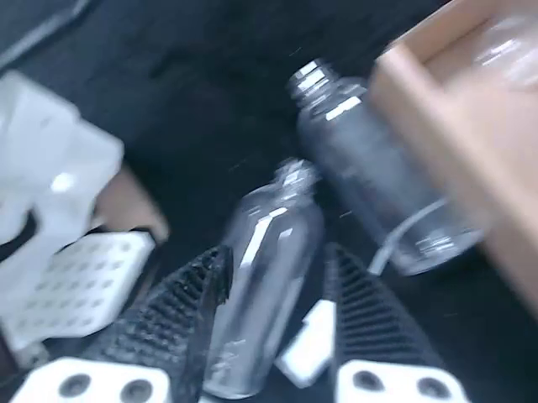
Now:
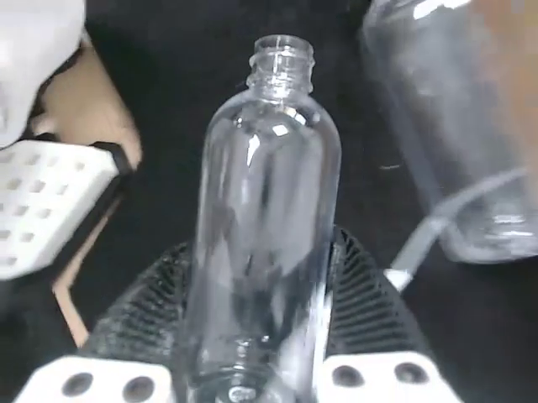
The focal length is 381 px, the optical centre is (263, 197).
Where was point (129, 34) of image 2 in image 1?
[148, 150]
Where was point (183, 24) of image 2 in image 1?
[184, 138]
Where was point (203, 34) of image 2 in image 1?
[198, 142]
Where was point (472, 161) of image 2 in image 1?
[403, 200]
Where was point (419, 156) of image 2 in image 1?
[364, 203]
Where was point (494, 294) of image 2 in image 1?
[440, 297]
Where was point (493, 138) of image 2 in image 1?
[416, 181]
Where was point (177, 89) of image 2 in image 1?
[186, 182]
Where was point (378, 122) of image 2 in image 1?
[330, 183]
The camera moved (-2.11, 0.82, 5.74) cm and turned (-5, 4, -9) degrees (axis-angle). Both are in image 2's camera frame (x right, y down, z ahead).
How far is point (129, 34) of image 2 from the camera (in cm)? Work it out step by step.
Match in image 1: (148, 150)
Lens distortion: small
Without the rotation = (148, 150) rotated by (5, -4, 9) degrees = (128, 94)
Disparity in y = 94 − 34 = 60 px
Pixels from centre = 94 − 197 = -103 px
Depth = (focal length × move down − pixels from centre × move ahead) / disparity = (381 × 0.82 − (-103) × 5.74) / 60 = (312.42 − (-591.22)) / 60 = 903.64 / 60 = 15.1 cm
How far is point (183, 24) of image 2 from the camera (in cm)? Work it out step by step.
Match in image 1: (184, 138)
Lens distortion: small
Without the rotation = (184, 138) rotated by (5, -4, 9) degrees = (167, 88)
Disparity in y = 88 − 24 = 64 px
Pixels from centre = 88 − 197 = -109 px
Depth = (focal length × move down − pixels from centre × move ahead) / disparity = (381 × 0.82 − (-109) × 5.74) / 64 = (312.42 − (-625.66)) / 64 = 938.08 / 64 = 14.7 cm
